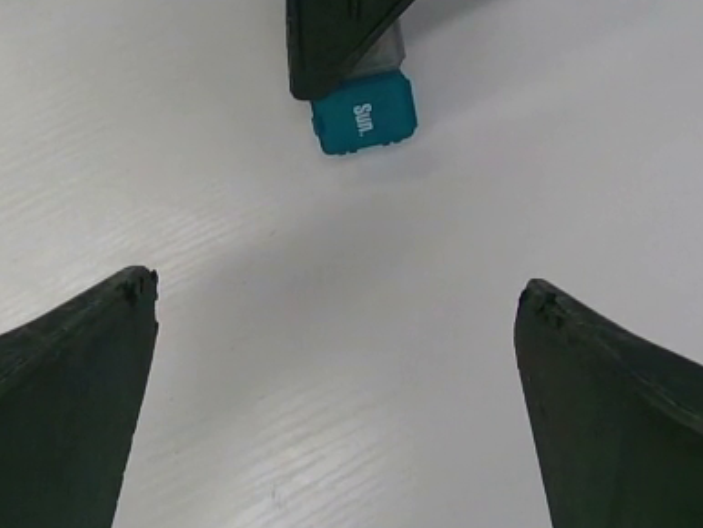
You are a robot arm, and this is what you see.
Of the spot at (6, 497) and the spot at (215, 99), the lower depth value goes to the spot at (6, 497).
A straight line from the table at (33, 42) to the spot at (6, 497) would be 25.5cm long.
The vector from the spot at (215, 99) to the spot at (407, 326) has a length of 13.0cm.
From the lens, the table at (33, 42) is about 29.4cm away.
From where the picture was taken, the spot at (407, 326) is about 31.9cm away.
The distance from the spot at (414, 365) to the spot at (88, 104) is 18.0cm.
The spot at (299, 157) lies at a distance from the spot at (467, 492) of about 16.5cm.
